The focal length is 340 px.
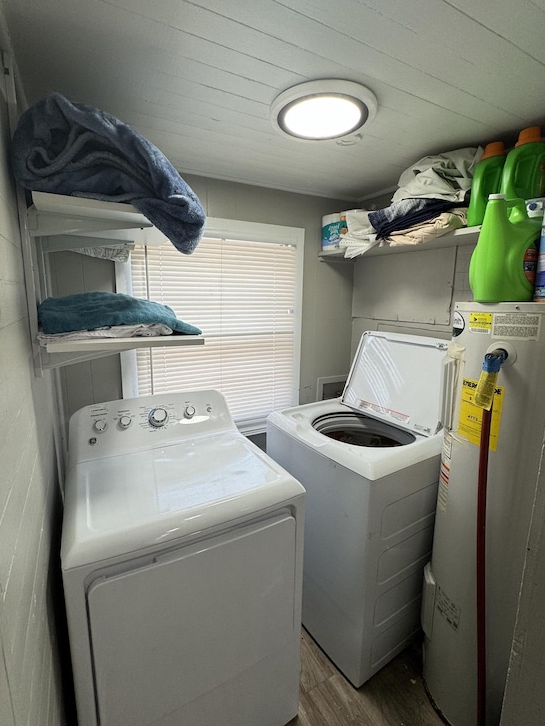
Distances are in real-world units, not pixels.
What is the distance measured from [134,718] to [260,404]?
1665 mm

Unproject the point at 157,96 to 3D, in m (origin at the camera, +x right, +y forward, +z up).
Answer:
(-0.42, 1.18, 0.98)

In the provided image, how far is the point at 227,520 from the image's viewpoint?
106 centimetres

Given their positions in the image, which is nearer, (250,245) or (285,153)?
(285,153)

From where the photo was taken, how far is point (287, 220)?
7.43 feet

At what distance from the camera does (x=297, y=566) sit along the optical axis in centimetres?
126

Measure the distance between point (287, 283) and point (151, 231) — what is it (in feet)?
4.21

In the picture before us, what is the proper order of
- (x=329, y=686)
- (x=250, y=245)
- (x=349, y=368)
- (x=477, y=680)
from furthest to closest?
1. (x=349, y=368)
2. (x=250, y=245)
3. (x=329, y=686)
4. (x=477, y=680)

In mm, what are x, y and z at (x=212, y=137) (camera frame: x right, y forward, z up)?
(-277, 1493, 1031)

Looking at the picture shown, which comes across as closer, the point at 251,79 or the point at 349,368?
the point at 251,79

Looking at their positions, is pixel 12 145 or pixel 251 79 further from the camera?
pixel 251 79

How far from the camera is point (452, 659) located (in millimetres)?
1439

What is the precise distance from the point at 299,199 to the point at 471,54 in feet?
4.48

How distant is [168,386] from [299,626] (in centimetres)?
139

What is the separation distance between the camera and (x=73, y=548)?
88 cm

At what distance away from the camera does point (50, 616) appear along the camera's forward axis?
0.95 metres

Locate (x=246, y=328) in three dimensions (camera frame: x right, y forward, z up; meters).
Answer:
(-0.19, 2.31, 0.24)

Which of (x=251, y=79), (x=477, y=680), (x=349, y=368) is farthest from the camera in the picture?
(x=349, y=368)

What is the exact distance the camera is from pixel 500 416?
1205 millimetres

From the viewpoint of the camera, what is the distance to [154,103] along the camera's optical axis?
4.03 ft

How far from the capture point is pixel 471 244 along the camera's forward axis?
6.18 feet

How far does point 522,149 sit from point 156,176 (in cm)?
144

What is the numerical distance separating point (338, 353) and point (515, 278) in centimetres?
154
